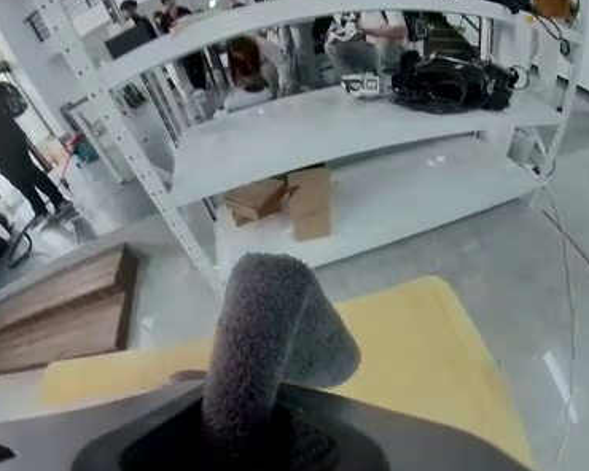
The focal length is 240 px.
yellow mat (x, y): (430,344)
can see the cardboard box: Y.
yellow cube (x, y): Not found.
